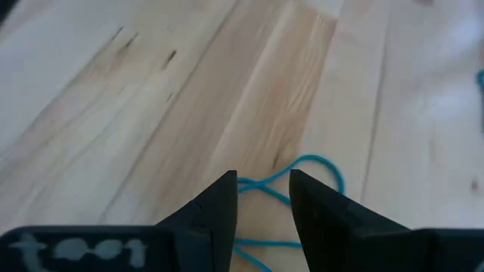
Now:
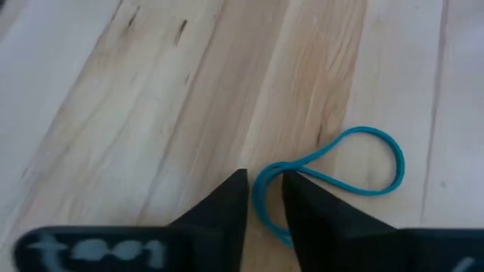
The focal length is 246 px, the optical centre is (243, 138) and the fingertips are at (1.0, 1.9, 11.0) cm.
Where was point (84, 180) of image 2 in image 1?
[55, 175]
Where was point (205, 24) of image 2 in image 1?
[190, 57]
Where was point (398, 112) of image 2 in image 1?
[341, 148]
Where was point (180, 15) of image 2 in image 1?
[171, 46]
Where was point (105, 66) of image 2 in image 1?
[97, 77]
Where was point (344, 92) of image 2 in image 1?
[300, 127]
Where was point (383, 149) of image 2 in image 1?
[328, 174]
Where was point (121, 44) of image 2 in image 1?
[114, 62]
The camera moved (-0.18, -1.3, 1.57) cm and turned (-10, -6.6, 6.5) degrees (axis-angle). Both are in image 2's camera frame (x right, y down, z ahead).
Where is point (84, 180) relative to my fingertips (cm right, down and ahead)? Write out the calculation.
Match in image 1: (55, 175)
Lens distortion: small
Corrected for the turn = (55, 175) rotated by (10, 6.6, -6.5) degrees = (101, 148)
Parallax in y = 148 − 180 = -32 px
Pixels from centre = 148 − 138 = 10 px
Depth = (focal length × move down − pixels from centre × move ahead) ÷ parallax = (246 × (-1.3) − 10 × 1.57) ÷ (-32) = (-319.8 − 15.7) ÷ (-32) = -335.5 ÷ (-32) = 10.5 cm
Right of the camera = (x − centre x) × depth ÷ focal length = (84 − 243) × 10.5 ÷ 246 = -6.8 cm
Down from the camera = (y − centre y) × depth ÷ focal length = (180 − 138) × 10.5 ÷ 246 = 1.8 cm
From the fingertips = (right, down, depth) − fingertips = (-6.8, 1.8, 10.5) − (1.0, 1.9, 11.0) = (-7.8, -0.1, -0.5) cm
Between the fingers? no
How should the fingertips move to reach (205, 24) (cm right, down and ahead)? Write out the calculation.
Match in image 1: (190, 57)
Lens distortion: small
Corrected for the turn = (190, 57) rotated by (10, 6.6, -6.5) degrees = (205, 14)
Parallax in y = 14 − 24 = -10 px
Pixels from centre = 14 − 138 = -124 px
Depth = (focal length × move down − pixels from centre × move ahead) ÷ parallax = (246 × (-1.3) − (-124) × 1.57) ÷ (-10) = (-319.8 − (-194.68)) ÷ (-10) = -125.12 ÷ (-10) = 12.5 cm
Right of the camera = (x − centre x) × depth ÷ focal length = (205 − 243) × 12.5 ÷ 246 = -1.9 cm
Down from the camera = (y − centre y) × depth ÷ focal length = (24 − 138) × 12.5 ÷ 246 = -5.8 cm
From the fingertips = (right, down, depth) − fingertips = (-1.9, -5.8, 12.5) − (1.0, 1.9, 11.0) = (-2.9, -7.7, 1.5) cm
Between the fingers? no
